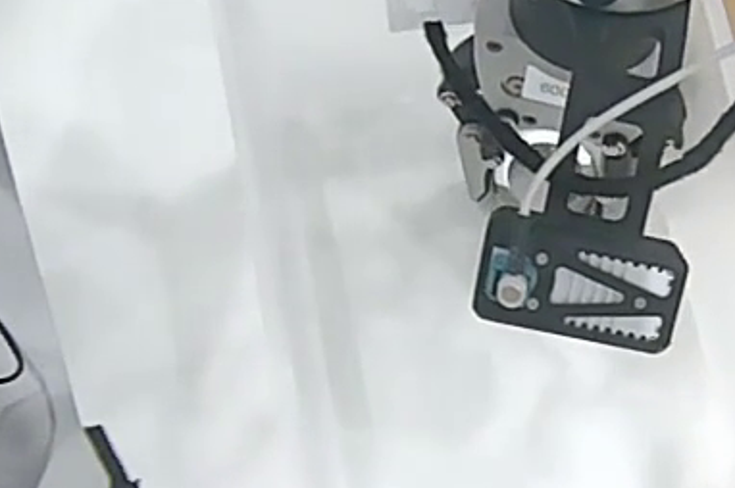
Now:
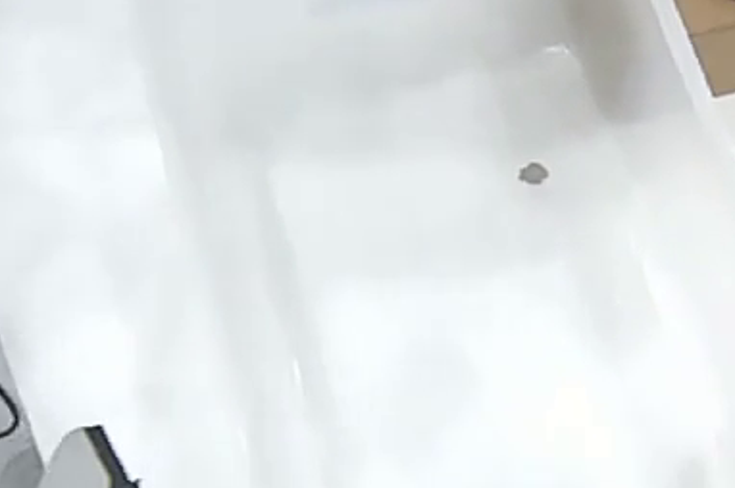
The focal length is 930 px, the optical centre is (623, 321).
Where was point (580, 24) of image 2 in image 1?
hidden
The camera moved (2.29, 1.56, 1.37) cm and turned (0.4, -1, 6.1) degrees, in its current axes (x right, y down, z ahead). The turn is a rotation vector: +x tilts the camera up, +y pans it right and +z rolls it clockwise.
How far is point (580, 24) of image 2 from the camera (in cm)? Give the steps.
Same point in image 1: hidden, so can't triangulate
Depth by eye: about 43.5 cm
